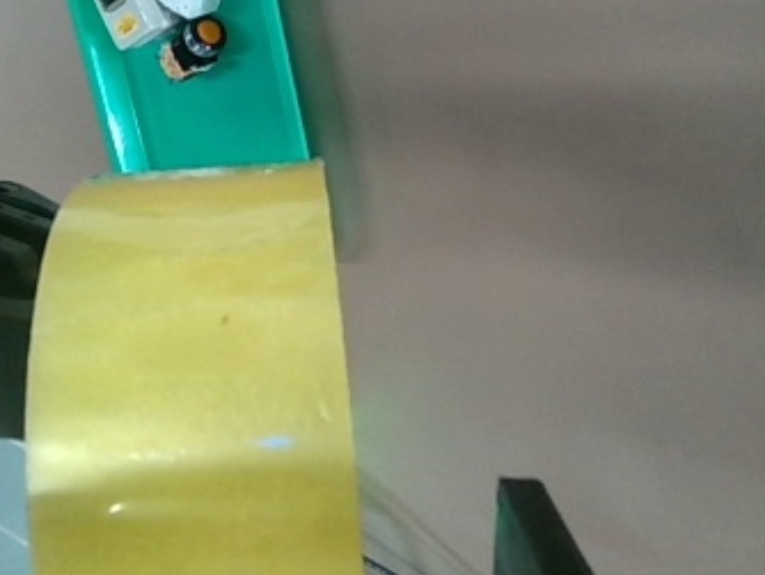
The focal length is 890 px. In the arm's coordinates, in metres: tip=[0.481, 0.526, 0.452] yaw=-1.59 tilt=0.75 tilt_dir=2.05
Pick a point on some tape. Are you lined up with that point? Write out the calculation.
Tape: pixel (195, 424)
Going straight down, the gripper lands at: (245, 498)
Gap right in the image ≈ -0.001 m
Gap up in the image ≈ 0.024 m
Image right, in the arm's axes = (cos(yaw), sin(yaw)) = (cos(-1.59), sin(-1.59)) = (-0.019, -1.000)
Image up, in the arm's axes = (-sin(yaw), cos(yaw)) = (1.000, -0.019)
Move = gap right · image right + gap up · image up = -0.001 · (-0.019, -1.000) + 0.024 · (1.000, -0.019) = (0.024, 0.001) m
Target = tip + move = (0.481, 0.526) + (0.024, 0.001) = (0.505, 0.527) m
Length of the move = √(0.024² + 0.001²) = 0.024 m
Lined up (within 0.02 m)? 0.024 ≥ 0.02, so no
